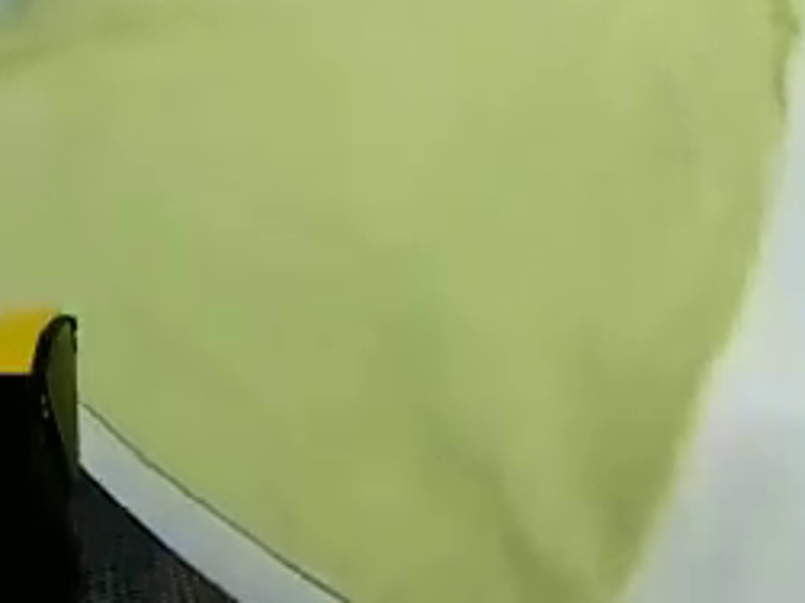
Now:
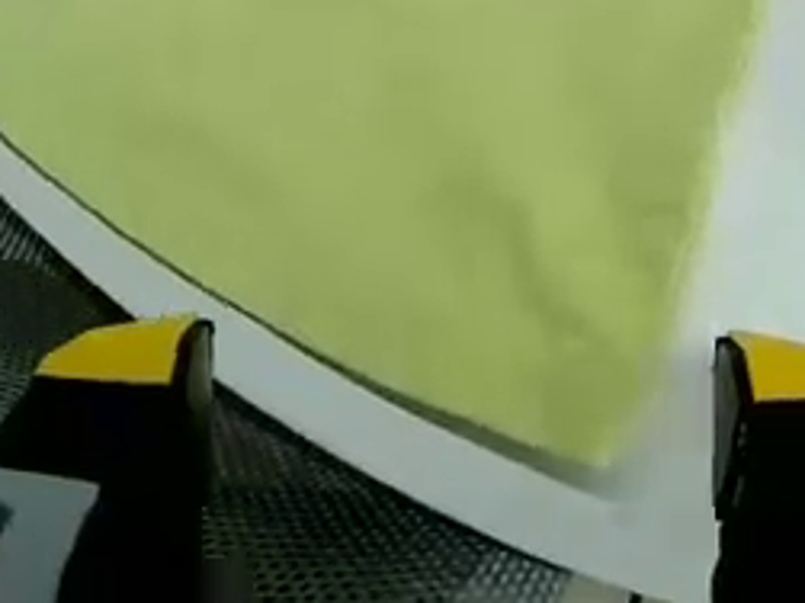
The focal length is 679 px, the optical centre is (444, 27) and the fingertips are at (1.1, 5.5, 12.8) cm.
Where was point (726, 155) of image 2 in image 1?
[708, 410]
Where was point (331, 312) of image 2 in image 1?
[306, 525]
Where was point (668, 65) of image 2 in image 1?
[656, 320]
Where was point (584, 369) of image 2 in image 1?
[544, 599]
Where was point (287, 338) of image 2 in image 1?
[264, 547]
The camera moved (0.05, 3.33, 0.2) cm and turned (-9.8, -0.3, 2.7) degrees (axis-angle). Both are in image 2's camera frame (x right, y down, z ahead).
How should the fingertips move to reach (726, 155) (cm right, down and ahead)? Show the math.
In image 1: (708, 410)
Lens distortion: too large to triangulate
Estimated depth ~ 14.0 cm
Right of the camera ~ 6.3 cm
Down from the camera ~ 2.8 cm
Offset = (right, down, depth) - fingertips = (6.3, 2.8, 14.0) - (1.1, 5.5, 12.8) = (5.2, -2.7, 1.2) cm
Is that point where the fingertips would close? no
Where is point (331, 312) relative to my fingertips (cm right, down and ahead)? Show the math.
In image 1: (306, 525)
Lens distortion: too large to triangulate
Estimated depth ~ 14.0 cm
Right of the camera ~ -2.5 cm
Down from the camera ~ 6.3 cm
Offset = (right, down, depth) - fingertips = (-2.5, 6.3, 14.0) - (1.1, 5.5, 12.8) = (-3.6, 0.8, 1.2) cm
Is that point where the fingertips would close? maybe
